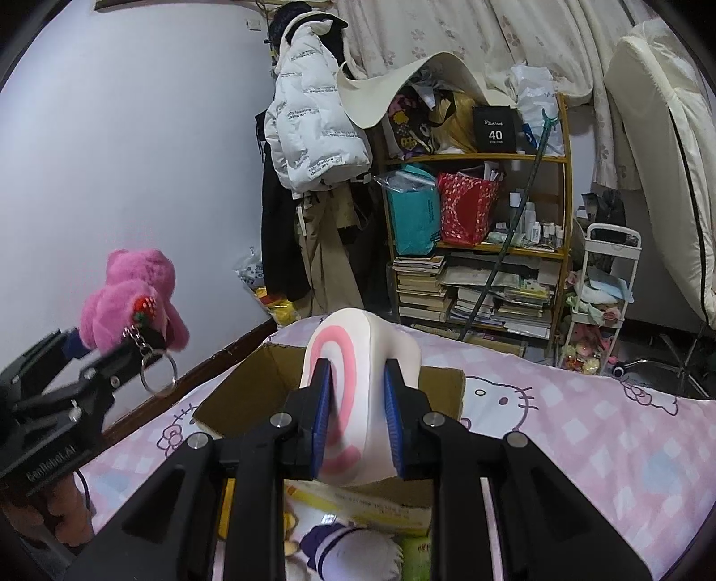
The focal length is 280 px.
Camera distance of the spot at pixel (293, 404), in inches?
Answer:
It's about 3.4 inches away.
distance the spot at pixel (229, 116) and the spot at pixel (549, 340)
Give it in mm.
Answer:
roughly 1654 millimeters
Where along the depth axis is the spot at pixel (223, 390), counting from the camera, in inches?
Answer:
Its depth is about 10.7 inches.
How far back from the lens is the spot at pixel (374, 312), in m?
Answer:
It's about 1.231 meters away.
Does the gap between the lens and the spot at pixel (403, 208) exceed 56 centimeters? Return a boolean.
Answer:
true
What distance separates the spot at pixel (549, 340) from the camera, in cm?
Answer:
Around 86.0 centimeters.
